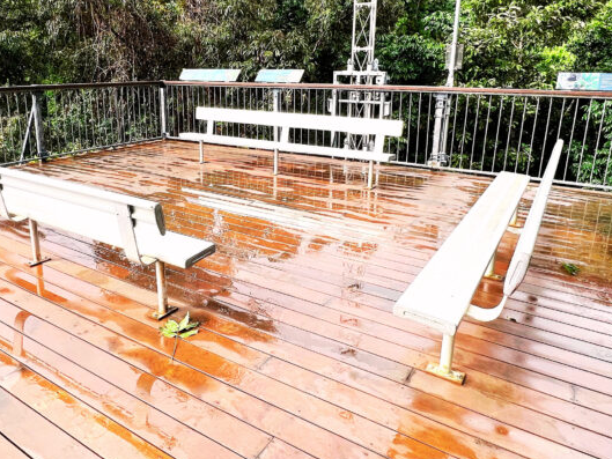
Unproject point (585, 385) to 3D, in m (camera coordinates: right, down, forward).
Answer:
(1.16, 0.64, 2.29)

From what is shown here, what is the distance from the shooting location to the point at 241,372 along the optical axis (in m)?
2.20

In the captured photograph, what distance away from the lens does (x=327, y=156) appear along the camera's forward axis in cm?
599

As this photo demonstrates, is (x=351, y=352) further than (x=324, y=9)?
No

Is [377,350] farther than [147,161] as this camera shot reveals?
No

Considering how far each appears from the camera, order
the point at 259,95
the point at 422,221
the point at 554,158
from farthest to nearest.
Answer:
the point at 259,95
the point at 422,221
the point at 554,158

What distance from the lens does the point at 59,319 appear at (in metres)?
2.49

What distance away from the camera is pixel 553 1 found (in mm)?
12794

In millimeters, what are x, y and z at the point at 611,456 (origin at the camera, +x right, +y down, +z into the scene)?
(1040, 767, 1917)

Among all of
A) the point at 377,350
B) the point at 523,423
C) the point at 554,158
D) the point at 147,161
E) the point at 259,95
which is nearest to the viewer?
the point at 523,423

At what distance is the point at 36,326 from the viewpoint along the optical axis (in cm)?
242

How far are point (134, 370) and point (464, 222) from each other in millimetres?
1875

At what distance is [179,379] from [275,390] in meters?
0.41

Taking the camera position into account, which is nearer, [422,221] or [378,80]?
[422,221]

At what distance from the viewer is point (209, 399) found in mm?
2032

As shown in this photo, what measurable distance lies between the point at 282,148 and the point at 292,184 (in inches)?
27.4

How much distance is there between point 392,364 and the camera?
91.2 inches

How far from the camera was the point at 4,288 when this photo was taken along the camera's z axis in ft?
9.05

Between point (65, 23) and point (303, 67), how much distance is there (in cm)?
590

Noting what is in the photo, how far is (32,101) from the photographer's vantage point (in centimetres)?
550

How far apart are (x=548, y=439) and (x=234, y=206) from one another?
9.76 ft

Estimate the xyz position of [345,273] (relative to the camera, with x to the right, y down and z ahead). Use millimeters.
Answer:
(224, 255, 3151)

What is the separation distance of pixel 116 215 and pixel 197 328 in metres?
0.70
